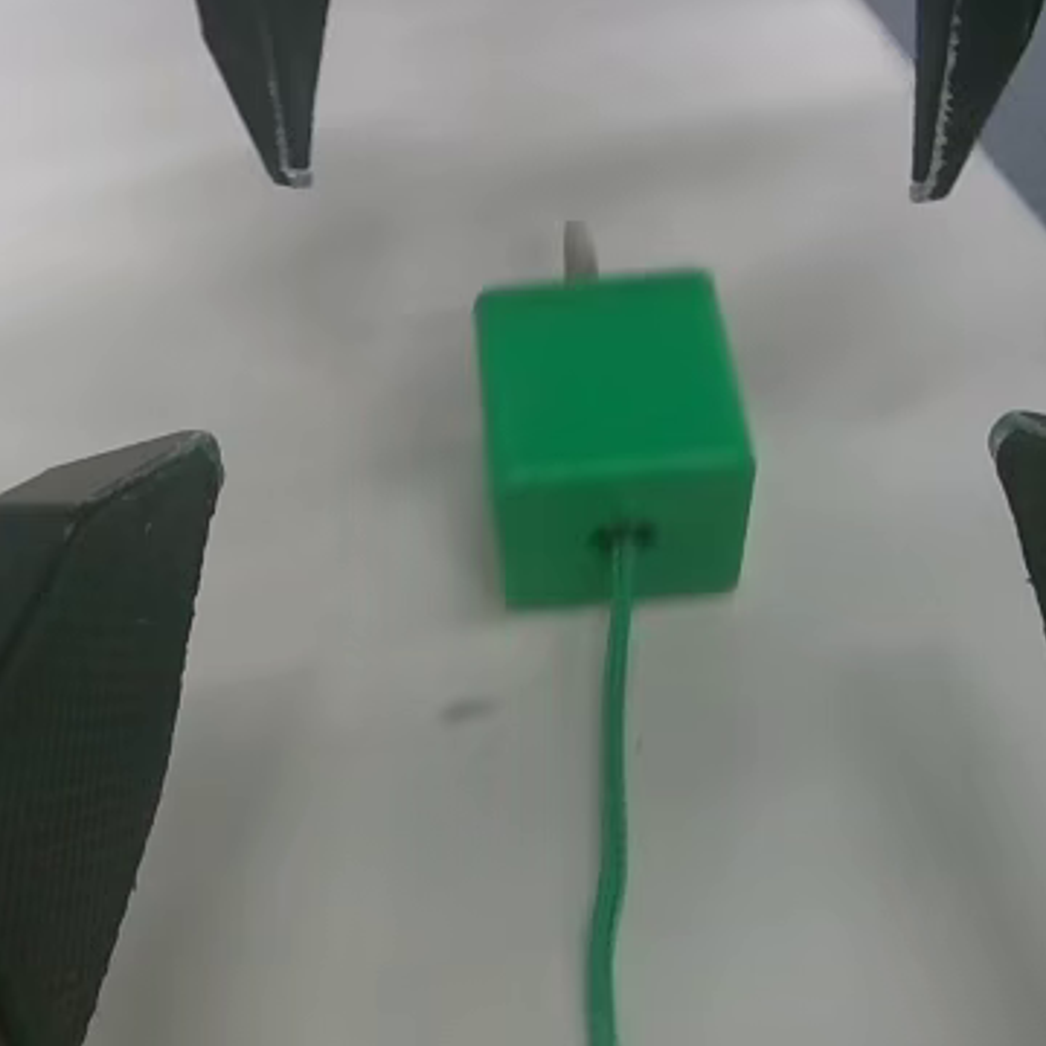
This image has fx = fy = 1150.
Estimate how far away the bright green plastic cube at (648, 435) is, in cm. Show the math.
True size ≈ 2.8 cm
Opposite edges: (486, 450), (744, 427)
Size in the image = √((744 - 486)² + (450 - 427)²) = 259 px
Depth = focal length · true size / size in the image = 1150 · 2.8 / 259 = 12.4 cm
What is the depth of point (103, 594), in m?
0.08
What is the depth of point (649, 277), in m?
0.14
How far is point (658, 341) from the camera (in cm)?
13.2
